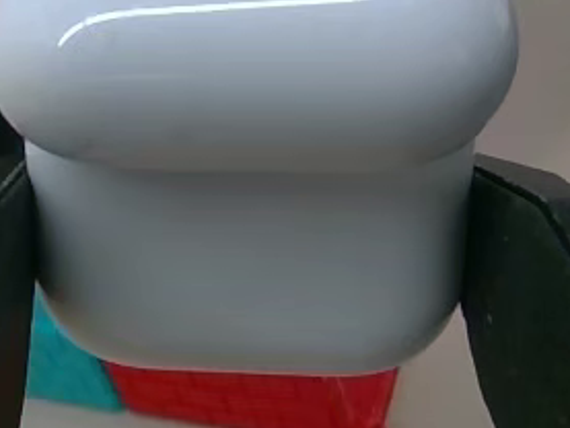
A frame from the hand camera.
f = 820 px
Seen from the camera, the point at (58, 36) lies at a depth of 2.8 inches.
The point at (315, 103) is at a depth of 2.9 inches.
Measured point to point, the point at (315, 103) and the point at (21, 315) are 1.6 inches apart.
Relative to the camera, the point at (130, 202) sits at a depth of 3.4 inches.
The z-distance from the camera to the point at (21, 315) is 3.5 inches.
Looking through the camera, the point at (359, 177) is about 3.4 inches away.
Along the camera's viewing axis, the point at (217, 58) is 2.8 inches out.
